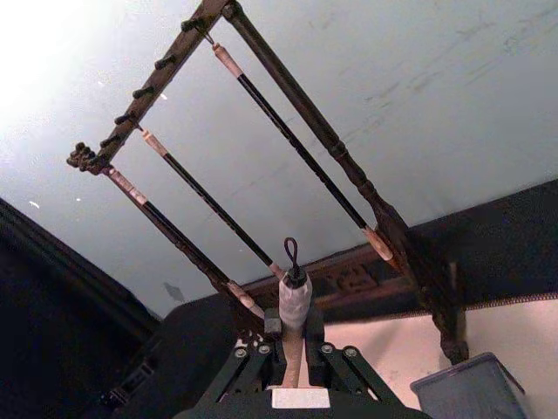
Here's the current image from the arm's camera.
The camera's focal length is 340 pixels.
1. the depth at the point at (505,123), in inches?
Approximately 13.9 inches.
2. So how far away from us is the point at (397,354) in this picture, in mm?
I'd estimate 335 millimeters.
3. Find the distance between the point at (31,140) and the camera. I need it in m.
0.696 meters from the camera.
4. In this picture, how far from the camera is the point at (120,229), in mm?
I'd estimate 794 millimeters.
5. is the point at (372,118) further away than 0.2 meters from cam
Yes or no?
Yes.
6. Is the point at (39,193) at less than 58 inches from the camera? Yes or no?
Yes.
